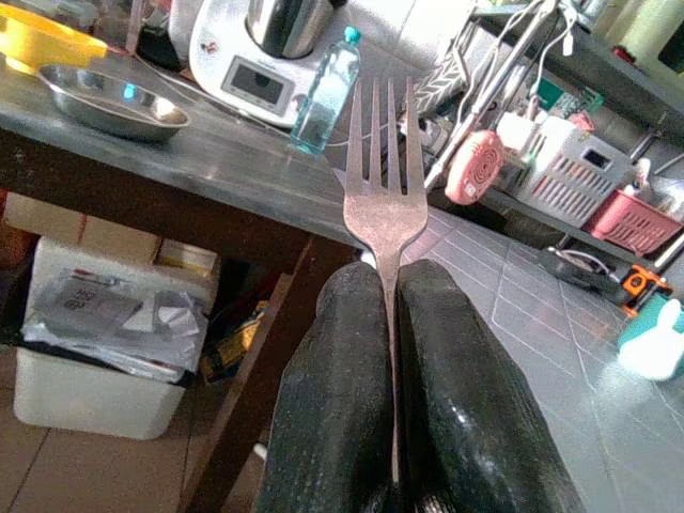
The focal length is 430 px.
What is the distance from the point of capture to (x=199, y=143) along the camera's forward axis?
0.577 metres

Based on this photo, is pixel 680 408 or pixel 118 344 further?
pixel 118 344

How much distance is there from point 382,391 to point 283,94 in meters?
0.866

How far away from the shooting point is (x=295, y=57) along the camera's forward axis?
0.890 meters

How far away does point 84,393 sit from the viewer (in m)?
0.872

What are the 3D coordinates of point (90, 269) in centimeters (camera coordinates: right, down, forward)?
(-56.9, 4.9, 96.4)

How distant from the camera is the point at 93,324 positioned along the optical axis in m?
0.849

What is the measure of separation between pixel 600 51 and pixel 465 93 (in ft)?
0.900

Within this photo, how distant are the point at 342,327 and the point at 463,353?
19 mm

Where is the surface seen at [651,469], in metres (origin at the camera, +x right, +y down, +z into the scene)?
(0.241, 0.173, 0.336)

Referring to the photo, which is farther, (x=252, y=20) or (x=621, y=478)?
(x=252, y=20)

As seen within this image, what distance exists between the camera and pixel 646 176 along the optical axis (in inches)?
46.59

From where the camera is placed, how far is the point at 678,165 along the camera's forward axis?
50.00 inches

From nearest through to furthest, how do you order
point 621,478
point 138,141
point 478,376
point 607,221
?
1. point 478,376
2. point 621,478
3. point 138,141
4. point 607,221

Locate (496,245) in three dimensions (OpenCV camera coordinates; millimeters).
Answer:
(306, -6, 858)

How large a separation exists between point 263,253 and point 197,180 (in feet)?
0.451

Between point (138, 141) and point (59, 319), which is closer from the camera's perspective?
point (138, 141)

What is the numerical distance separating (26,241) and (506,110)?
1208 mm

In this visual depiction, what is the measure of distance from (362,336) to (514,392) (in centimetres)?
2.3

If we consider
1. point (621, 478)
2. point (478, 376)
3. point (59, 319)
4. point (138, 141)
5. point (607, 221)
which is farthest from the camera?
point (607, 221)

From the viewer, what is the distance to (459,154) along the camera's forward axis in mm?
848

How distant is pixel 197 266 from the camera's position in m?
1.092

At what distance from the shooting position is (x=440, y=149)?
988mm
